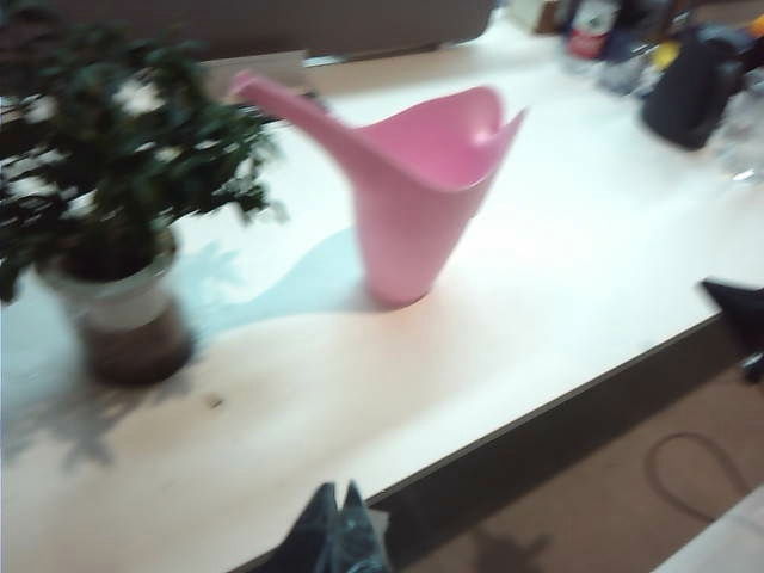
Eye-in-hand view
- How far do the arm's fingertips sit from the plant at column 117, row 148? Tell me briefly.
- Around 10.7 in to the plant at column 117, row 148.
